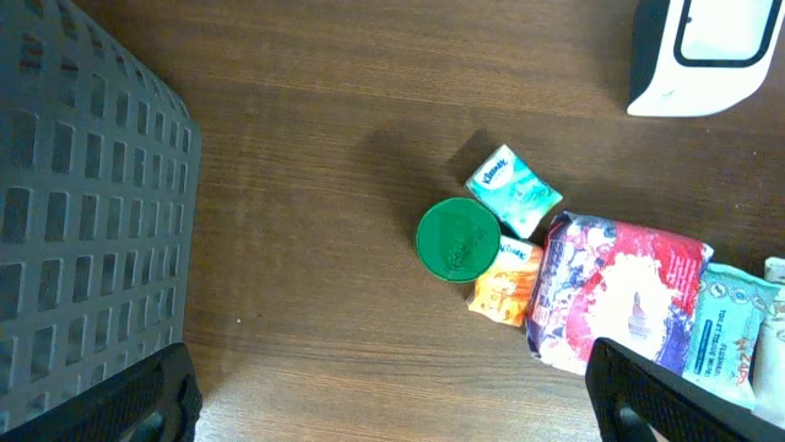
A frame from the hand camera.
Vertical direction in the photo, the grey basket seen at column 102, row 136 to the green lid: down.
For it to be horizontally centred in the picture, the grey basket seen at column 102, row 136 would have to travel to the right.
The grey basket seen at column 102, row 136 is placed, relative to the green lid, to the left in this shot.
